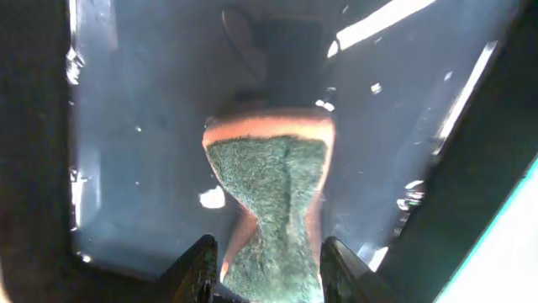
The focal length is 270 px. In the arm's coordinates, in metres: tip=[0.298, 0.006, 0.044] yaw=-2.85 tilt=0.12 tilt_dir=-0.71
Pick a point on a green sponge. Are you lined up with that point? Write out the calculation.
Green sponge: at (267, 168)
Where the gripper would land: (270, 219)
Error right in the picture ≈ -0.001 m
Error up in the picture ≈ 0.023 m
Picture right, in the arm's axes = (cos(yaw), sin(yaw)) = (cos(-2.85), sin(-2.85)) = (-0.958, -0.287)
Picture up, in the arm's axes = (-sin(yaw), cos(yaw)) = (0.287, -0.958)
Move = error right * picture right + error up * picture up = -0.001 * (-0.958, -0.287) + 0.023 * (0.287, -0.958) = (0.008, -0.022) m
Goal = tip + move = (0.298, 0.006) + (0.008, -0.022) = (0.306, -0.016) m
Length of the move = sqrt(0.008^2 + (-0.022)^2) = 0.023 m
Lined up (within 0.02 m)? 0.023 >= 0.02, so no
